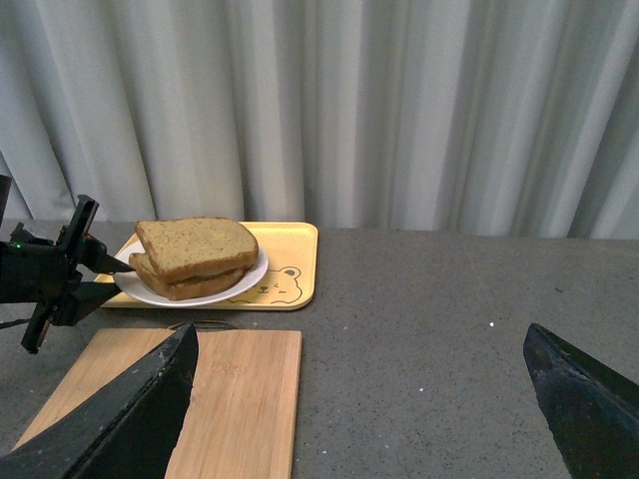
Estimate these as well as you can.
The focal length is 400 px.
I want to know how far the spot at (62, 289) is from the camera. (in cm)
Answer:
39.5 cm
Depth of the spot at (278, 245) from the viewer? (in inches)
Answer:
26.1 in
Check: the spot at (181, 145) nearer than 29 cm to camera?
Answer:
no
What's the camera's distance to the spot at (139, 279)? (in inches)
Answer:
20.5 in
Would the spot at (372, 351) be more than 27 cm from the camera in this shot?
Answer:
yes
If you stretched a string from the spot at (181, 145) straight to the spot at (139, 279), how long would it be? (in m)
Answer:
0.246 m
